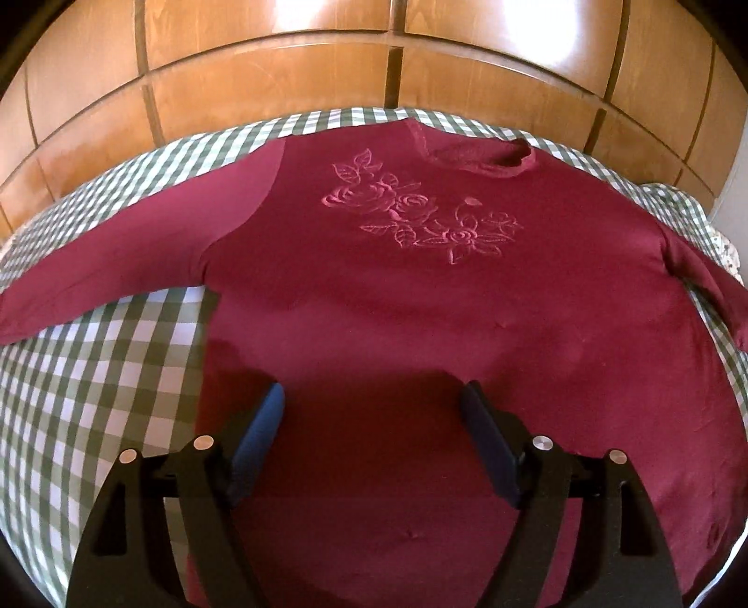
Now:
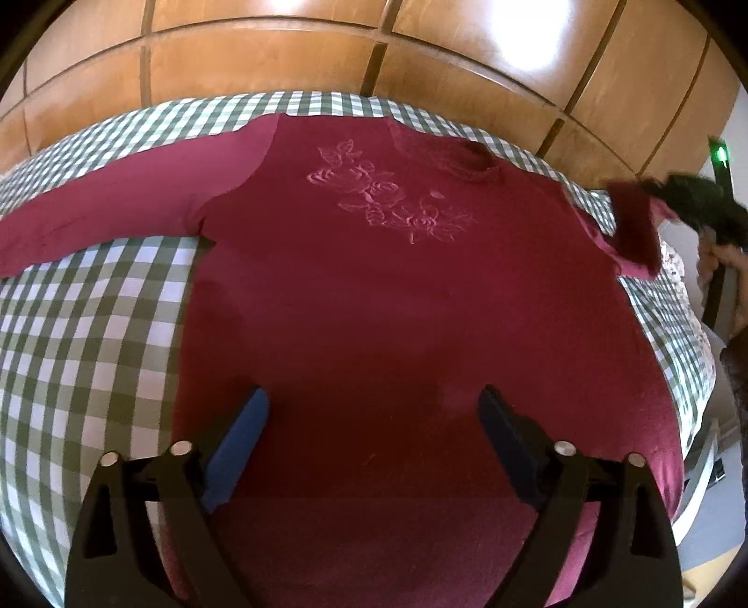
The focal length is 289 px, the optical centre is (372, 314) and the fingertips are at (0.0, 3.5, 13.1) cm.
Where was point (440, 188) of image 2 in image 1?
[475, 193]
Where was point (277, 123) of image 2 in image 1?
[285, 144]
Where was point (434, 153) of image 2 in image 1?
[464, 153]
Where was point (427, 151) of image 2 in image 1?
[457, 152]
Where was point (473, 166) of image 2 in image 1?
[508, 162]
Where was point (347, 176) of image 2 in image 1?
[368, 193]
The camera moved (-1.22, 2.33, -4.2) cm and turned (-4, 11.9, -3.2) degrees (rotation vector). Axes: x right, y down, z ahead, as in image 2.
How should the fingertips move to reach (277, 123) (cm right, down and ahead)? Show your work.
Match in image 1: (285, 144)
Lens distortion: too large to triangulate
Depth by eye ≈ 23.0 cm
Right of the camera ≈ -9.4 cm
Down from the camera ≈ -19.0 cm
From the fingertips = (right, down, depth) - fingertips = (-9.4, -19.0, 23.0) - (0.0, 3.5, 13.1) = (-9.4, -22.5, 9.9) cm
Between the fingers? no
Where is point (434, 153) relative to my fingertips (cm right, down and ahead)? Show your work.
Match in image 1: (464, 153)
Lens distortion: too large to triangulate
Depth by eye ≈ 25.7 cm
Right of the camera ≈ 6.3 cm
Down from the camera ≈ -16.5 cm
From the fingertips = (right, down, depth) - fingertips = (6.3, -16.5, 25.7) - (0.0, 3.5, 13.1) = (6.3, -20.0, 12.6) cm
Between the fingers? no
